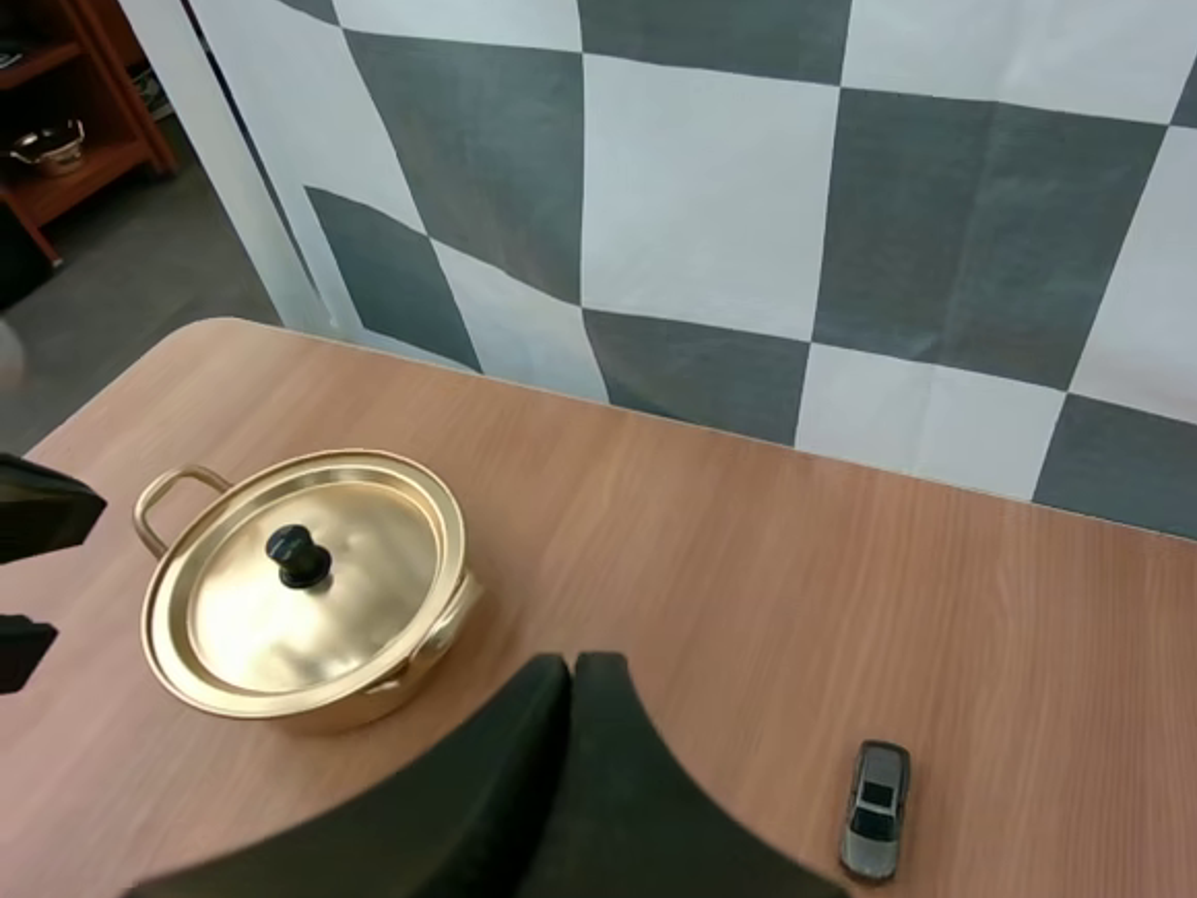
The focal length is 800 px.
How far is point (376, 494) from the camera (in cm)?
47.4
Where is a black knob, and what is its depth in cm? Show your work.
Position in the image: (304, 562)
Endpoints: (273, 532), (318, 581)
Span in pixels = √((318 - 273)² + (581 - 532)²) = 67 px
Physical span ≈ 3.4 cm
Distance from the camera = focal length · physical span / span in pixels = 800 · 3.4 / 67 = 40.6 cm
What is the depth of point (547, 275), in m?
0.56
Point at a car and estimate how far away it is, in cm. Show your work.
Position in the image: (874, 820)
Endpoints: (865, 881), (885, 742)
Span in pixels = √((885 - 865)² + (881 - 742)²) = 140 px
Physical span ≈ 6.5 cm
Distance from the camera = focal length · physical span / span in pixels = 800 · 6.5 / 140 = 37.1 cm
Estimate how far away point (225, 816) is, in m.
0.41
